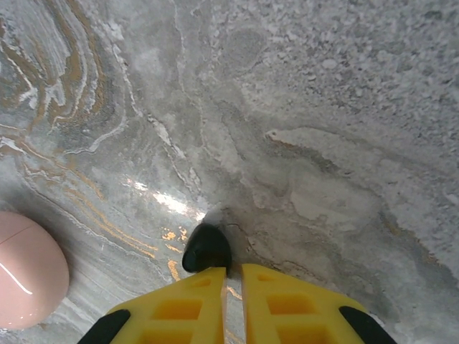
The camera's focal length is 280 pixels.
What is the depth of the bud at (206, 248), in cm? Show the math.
True size ≈ 1.5 cm
Opposite edges: (185, 246), (231, 251)
Size in pixels = √((231 - 185)² + (251 - 246)²) = 46 px
Distance from the camera = focal length × true size / size in pixels = 280 × 1.5 / 46 = 9.1 cm
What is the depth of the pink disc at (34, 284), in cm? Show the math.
True size ≈ 4.0 cm
Opposite edges: (34, 222), (34, 325)
Size in pixels = 325 - 222 = 103 px
Distance from the camera = focal length × true size / size in pixels = 280 × 4.0 / 103 = 10.9 cm
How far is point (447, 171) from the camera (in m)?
0.072
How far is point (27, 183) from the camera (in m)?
0.112
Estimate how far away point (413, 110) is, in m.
0.070
